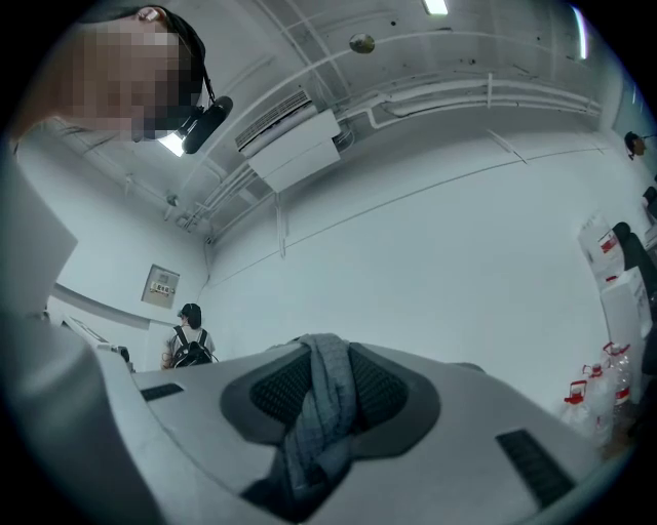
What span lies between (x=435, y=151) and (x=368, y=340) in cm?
192.6

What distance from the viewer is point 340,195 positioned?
1564 millimetres

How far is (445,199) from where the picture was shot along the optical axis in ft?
3.35

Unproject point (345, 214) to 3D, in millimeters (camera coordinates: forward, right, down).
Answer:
(1421, 143, -472)

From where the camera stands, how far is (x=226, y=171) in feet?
5.80

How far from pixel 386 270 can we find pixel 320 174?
5.234ft

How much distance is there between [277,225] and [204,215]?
5.029 ft

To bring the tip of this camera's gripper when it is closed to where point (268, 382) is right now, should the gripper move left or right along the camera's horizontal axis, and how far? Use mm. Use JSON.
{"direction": "left", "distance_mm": 23}

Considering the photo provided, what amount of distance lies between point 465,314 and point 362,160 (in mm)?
1850

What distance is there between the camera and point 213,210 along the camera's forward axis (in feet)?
6.80

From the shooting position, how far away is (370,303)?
1016 mm

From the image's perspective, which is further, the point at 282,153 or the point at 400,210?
the point at 282,153

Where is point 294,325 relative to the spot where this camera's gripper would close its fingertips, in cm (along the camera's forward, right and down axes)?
(110.6, -29.1, 45.0)

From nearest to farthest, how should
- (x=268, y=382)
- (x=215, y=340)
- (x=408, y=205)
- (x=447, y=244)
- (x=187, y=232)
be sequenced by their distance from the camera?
(x=268, y=382) → (x=447, y=244) → (x=408, y=205) → (x=215, y=340) → (x=187, y=232)

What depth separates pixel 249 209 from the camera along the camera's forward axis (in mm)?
2174

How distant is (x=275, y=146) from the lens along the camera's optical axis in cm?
131.3

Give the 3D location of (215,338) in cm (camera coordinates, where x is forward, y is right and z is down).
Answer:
(166.1, -152.4, 98.4)

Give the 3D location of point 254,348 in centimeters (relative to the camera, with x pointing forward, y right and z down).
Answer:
(131.1, -73.8, 81.0)

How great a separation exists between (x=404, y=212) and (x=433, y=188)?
36.7cm

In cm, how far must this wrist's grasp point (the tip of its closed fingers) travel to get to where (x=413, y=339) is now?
94.3

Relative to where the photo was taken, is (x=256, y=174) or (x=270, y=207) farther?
(x=270, y=207)

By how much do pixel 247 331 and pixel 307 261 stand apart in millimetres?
966

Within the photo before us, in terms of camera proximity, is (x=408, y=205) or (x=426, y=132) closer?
(x=408, y=205)

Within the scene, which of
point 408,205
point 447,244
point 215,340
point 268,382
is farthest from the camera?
point 215,340

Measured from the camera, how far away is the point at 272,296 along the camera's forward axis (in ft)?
4.73

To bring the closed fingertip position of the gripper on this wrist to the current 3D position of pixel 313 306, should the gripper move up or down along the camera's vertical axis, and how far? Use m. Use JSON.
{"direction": "down", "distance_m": 0.276}

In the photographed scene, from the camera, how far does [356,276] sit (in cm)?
113.7
